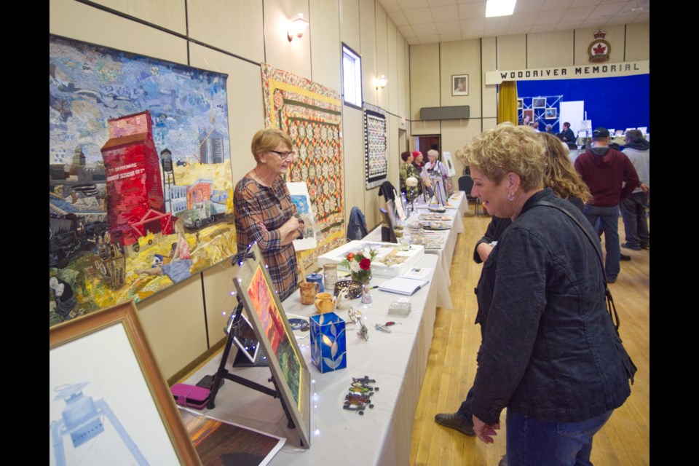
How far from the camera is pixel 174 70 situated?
2430mm

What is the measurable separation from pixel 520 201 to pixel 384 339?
823mm

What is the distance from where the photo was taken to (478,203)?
10422mm

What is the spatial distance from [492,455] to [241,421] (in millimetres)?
1602

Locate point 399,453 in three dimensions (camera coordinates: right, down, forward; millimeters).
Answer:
(170, 750, 1438)

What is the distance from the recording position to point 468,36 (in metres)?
10.2

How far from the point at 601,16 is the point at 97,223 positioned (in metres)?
10.7

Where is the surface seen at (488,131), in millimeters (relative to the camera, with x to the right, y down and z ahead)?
(438, -321, 1334)

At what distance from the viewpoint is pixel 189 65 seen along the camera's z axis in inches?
101

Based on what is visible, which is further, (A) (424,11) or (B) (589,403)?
(A) (424,11)

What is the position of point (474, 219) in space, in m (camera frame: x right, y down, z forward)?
(2.83, -0.31, 9.58)

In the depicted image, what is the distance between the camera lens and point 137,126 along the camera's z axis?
7.06 feet

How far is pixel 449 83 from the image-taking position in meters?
10.8

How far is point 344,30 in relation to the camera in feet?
18.9

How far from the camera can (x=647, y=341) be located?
3494 millimetres

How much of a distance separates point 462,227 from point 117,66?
5627 millimetres

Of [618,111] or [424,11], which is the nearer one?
[424,11]

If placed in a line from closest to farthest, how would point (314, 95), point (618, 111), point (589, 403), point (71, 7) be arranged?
point (589, 403) < point (71, 7) < point (314, 95) < point (618, 111)

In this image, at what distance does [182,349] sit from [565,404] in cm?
221

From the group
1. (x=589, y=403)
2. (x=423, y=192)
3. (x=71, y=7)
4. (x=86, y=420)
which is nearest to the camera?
(x=86, y=420)

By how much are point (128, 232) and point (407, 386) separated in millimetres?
1529

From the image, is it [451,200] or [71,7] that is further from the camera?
[451,200]

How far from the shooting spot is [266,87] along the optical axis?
140 inches
